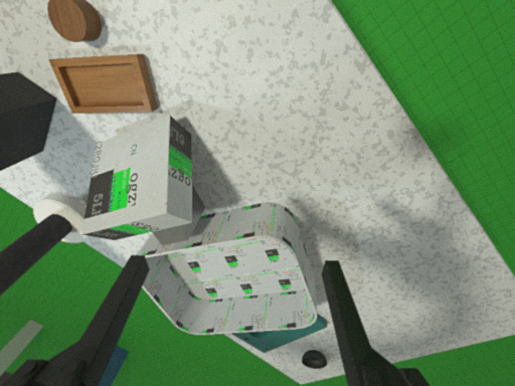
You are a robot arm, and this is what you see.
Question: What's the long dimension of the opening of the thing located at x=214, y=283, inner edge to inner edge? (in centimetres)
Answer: About 24 centimeters

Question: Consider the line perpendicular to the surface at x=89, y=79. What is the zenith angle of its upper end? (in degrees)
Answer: About 0 deg

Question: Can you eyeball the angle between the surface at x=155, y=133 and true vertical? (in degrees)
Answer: About 37 deg

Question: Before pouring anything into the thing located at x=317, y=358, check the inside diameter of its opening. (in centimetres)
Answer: About 5 centimeters

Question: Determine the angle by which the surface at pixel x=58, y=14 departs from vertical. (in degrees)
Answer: About 90 deg

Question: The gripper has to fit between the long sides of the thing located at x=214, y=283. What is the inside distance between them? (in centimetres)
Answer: About 19 centimeters

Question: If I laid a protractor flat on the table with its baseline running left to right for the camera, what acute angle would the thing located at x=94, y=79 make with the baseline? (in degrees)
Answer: About 3 deg

